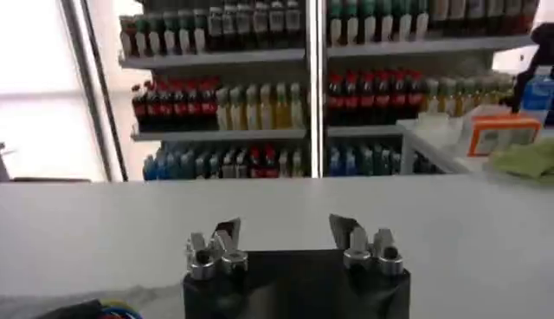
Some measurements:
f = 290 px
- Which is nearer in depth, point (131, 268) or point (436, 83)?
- Point (131, 268).
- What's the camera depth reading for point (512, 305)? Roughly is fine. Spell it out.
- Three hundred millimetres.
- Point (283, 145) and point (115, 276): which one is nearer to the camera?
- Point (115, 276).
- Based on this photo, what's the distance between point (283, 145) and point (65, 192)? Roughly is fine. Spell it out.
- One thousand fifty millimetres.
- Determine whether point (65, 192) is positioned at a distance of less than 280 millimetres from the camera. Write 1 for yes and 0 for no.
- 0
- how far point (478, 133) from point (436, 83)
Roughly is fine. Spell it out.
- Six hundred fifty-two millimetres.
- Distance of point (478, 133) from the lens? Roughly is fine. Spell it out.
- Seven hundred ten millimetres.
